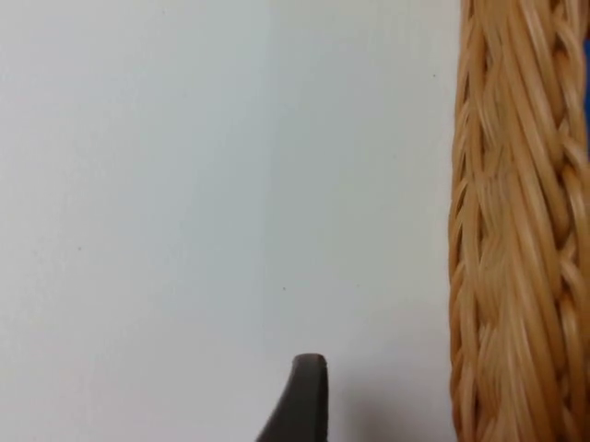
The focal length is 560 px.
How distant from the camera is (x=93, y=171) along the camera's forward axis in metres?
0.155

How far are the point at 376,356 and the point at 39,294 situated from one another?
0.309 ft

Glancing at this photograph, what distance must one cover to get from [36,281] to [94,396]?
3.4cm

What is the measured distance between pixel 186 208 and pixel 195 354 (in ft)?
0.135

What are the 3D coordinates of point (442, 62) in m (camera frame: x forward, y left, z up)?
(0.183, -0.046, 0.054)

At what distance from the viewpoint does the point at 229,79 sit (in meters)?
0.169

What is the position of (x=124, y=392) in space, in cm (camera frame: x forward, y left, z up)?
(15.2, 4.6, -4.3)

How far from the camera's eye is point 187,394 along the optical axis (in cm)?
15.6

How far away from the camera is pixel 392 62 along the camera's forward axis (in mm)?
180

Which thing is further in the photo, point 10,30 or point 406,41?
point 406,41

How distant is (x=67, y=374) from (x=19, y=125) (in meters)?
0.067

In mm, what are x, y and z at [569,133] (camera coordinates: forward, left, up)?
(118, -56, 20)

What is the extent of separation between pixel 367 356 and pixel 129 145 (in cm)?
9.1

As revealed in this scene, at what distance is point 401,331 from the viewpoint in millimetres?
168

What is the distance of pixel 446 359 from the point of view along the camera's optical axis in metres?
0.169

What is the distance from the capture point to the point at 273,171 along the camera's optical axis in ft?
0.549

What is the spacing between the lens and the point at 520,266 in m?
0.116

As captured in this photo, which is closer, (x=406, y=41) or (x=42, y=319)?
(x=42, y=319)

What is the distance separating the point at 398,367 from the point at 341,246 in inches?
1.55

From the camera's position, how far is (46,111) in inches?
6.05
